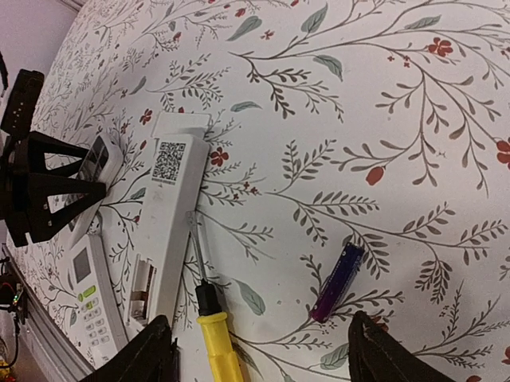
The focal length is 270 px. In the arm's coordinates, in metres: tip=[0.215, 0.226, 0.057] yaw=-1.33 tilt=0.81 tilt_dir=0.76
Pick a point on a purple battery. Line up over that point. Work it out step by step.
Purple battery: pixel (337, 286)
Going straight down, the gripper lands at: (303, 304)
Offset right in the image ~ 0.022 m
Offset up in the image ~ 0.012 m
Image right, in the arm's axes = (cos(yaw), sin(yaw)) = (cos(-1.33), sin(-1.33)) = (0.238, -0.971)
Image up, in the arm's axes = (-sin(yaw), cos(yaw)) = (0.971, 0.238)
Move = offset right * image right + offset up * image up = 0.022 * (0.238, -0.971) + 0.012 * (0.971, 0.238) = (0.017, -0.019) m
Target = tip + move = (0.215, 0.226) + (0.017, -0.019) = (0.232, 0.207) m
Distance to move = sqrt(0.017**2 + (-0.019)**2) = 0.025 m
Lined up before moving (within 0.02 m)? 0.025 >= 0.02, so no
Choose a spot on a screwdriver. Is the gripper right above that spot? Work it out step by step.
Screwdriver: pixel (224, 362)
Going straight down, the gripper lands at: (303, 304)
Offset right in the image ~ -0.044 m
Offset up in the image ~ -0.038 m
Image right, in the arm's axes = (cos(yaw), sin(yaw)) = (cos(-1.33), sin(-1.33)) = (0.238, -0.971)
Image up, in the arm's axes = (-sin(yaw), cos(yaw)) = (0.971, 0.238)
Move = offset right * image right + offset up * image up = -0.044 * (0.238, -0.971) + (-0.038) * (0.971, 0.238) = (-0.047, 0.034) m
Target = tip + move = (0.215, 0.226) + (-0.047, 0.034) = (0.168, 0.260) m
Distance to move = sqrt((-0.047)**2 + 0.034**2) = 0.058 m
Lined up (within 0.02 m)? 0.058 >= 0.02, so no
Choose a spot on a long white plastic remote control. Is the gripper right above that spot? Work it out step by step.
Long white plastic remote control: pixel (103, 326)
Going straight down, the gripper lands at: (303, 304)
Offset right in the image ~ -0.173 m
Offset up in the image ~ -0.040 m
Image right, in the arm's axes = (cos(yaw), sin(yaw)) = (cos(-1.33), sin(-1.33)) = (0.238, -0.971)
Image up, in the arm's axes = (-sin(yaw), cos(yaw)) = (0.971, 0.238)
Move = offset right * image right + offset up * image up = -0.173 * (0.238, -0.971) + (-0.040) * (0.971, 0.238) = (-0.080, 0.158) m
Target = tip + move = (0.215, 0.226) + (-0.080, 0.158) = (0.135, 0.384) m
Distance to move = sqrt((-0.080)**2 + 0.158**2) = 0.177 m
Lined up (within 0.02 m)? 0.177 >= 0.02, so no
